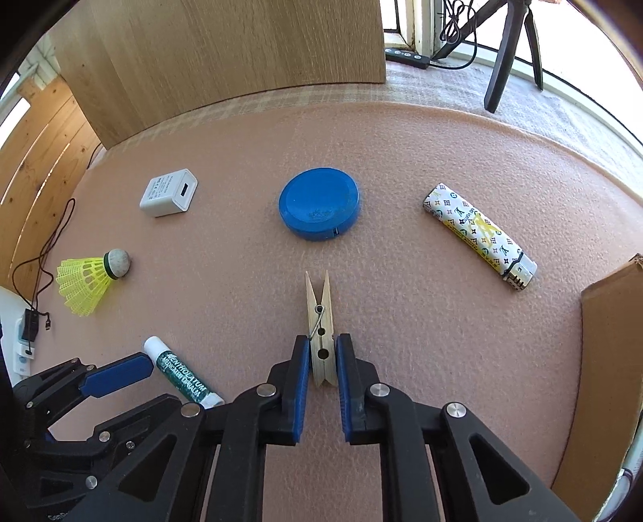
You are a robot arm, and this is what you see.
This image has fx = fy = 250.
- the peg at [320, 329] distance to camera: 5.0 inches
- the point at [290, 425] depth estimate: 2.6 inches
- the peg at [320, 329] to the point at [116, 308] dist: 7.7 inches
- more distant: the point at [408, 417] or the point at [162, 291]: the point at [162, 291]
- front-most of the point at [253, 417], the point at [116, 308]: the point at [253, 417]
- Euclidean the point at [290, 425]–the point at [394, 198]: 5.5 inches
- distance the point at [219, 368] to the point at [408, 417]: 4.5 inches
